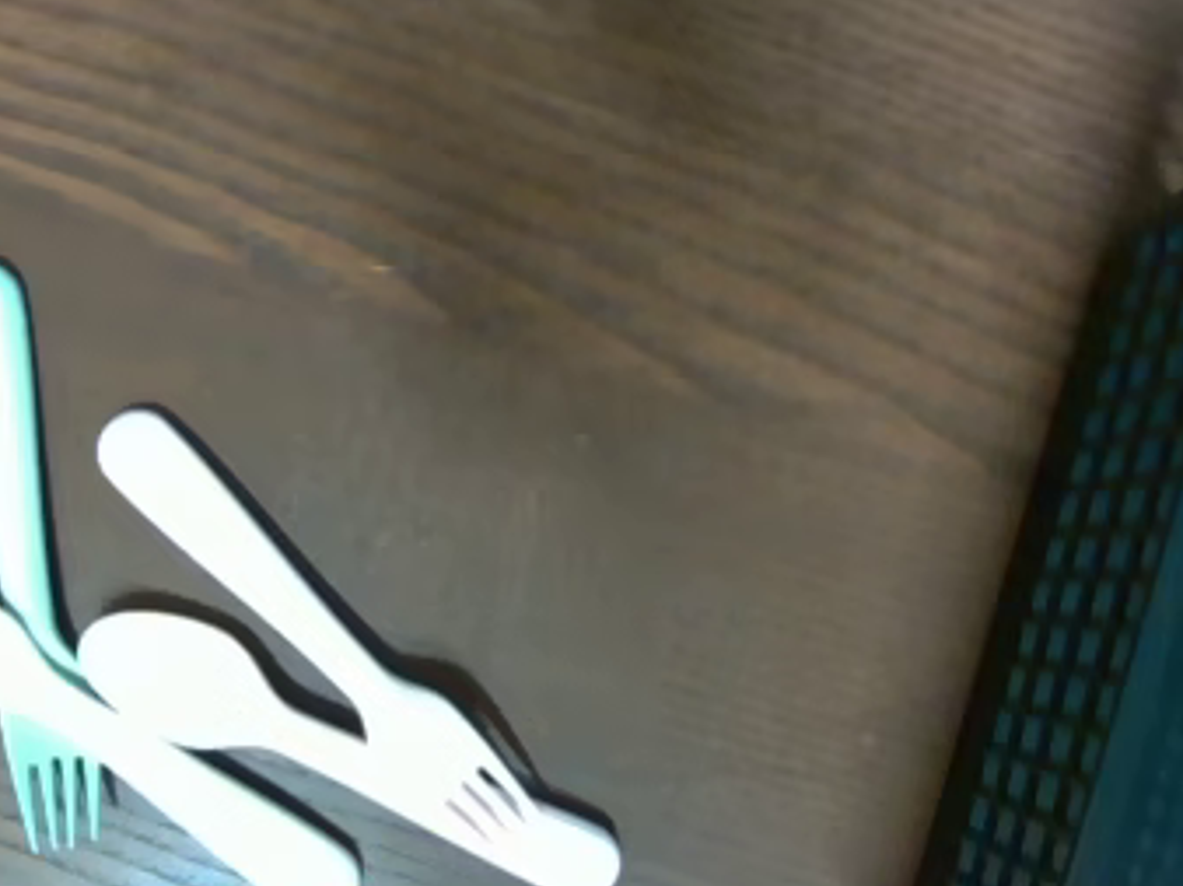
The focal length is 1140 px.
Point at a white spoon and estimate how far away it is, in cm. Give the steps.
Position in the image: (169, 667)
Endpoints: (81, 640), (618, 854)
Size in pixels = sqrt((618 - 81)^2 + (854 - 640)^2) = 578 px
True size: about 15.9 cm
Depth = focal length * true size / size in pixels = 1140 * 15.9 / 578 = 31.4 cm
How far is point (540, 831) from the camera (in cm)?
31.3
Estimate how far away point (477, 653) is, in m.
0.322
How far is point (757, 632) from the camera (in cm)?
32.5
